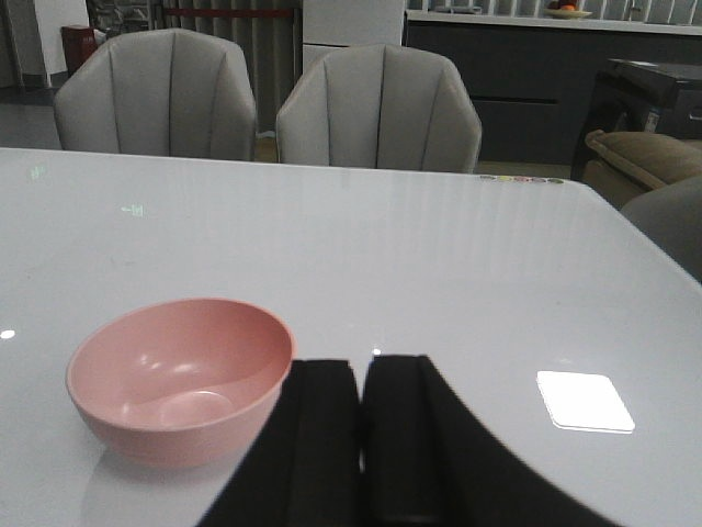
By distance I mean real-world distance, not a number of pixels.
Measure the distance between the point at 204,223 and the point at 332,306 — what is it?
0.839 feet

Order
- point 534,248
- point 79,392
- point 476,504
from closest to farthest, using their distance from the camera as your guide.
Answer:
point 476,504 < point 79,392 < point 534,248

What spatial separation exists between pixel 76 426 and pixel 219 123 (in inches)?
42.16

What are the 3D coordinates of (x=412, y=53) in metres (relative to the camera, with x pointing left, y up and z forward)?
(-0.158, 0.480, 1.320)

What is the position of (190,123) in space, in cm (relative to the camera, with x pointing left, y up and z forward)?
(40.1, 32.3, 137.9)

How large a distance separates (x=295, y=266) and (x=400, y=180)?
0.38 meters

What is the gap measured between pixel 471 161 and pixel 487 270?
2.148 feet

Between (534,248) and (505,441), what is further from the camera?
(534,248)

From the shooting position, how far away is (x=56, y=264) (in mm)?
565

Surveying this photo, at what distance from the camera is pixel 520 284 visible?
588mm

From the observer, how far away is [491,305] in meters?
0.54

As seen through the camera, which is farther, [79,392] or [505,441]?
[505,441]

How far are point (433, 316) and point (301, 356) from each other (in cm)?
14.3

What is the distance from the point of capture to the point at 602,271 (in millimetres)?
636

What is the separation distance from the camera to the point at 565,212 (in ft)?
2.71

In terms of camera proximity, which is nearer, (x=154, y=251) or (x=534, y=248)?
(x=154, y=251)

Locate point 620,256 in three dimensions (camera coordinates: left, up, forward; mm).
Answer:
(-341, -7, 682)

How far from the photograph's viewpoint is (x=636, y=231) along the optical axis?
2.514ft

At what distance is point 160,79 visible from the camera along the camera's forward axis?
137.0 centimetres

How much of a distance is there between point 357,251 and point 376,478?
0.56 m

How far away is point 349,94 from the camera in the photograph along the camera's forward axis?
131.4cm

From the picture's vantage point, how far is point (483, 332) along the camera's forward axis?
0.49 metres

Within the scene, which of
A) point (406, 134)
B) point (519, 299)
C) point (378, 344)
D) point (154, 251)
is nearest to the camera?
point (378, 344)
